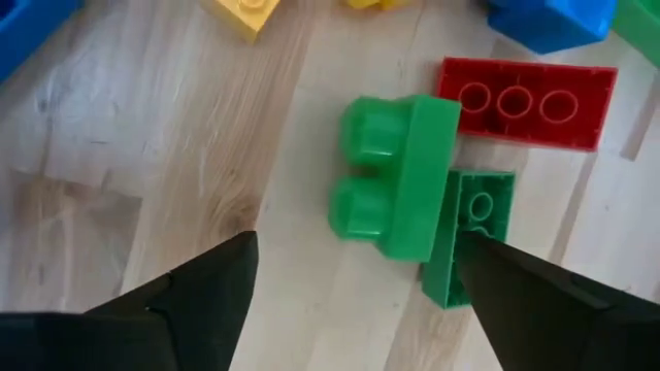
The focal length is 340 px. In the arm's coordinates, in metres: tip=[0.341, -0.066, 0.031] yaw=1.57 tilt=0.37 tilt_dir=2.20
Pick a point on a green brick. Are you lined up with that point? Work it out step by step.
Green brick: pixel (397, 176)
Where the gripper would land: (339, 229)
Gap right in the image ≈ 0.019 m
Gap up in the image ≈ 0.021 m
Image right, in the arm's axes = (cos(yaw), sin(yaw)) = (cos(1.57), sin(1.57)) = (0.001, 1.000)
Image up, in the arm's axes = (-sin(yaw), cos(yaw)) = (-1.000, 0.001)
Move = gap right × image right + gap up × image up = 0.019 × (0.001, 1.000) + 0.021 × (-1.000, 0.001) = (-0.021, 0.019) m
New position = tip + move = (0.341, -0.066) + (-0.021, 0.019) = (0.320, -0.047) m
Distance to move = √((-0.021)² + 0.019²) = 0.028 m
Lined up (within 0.02 m)? 0.028 ≥ 0.02, so no
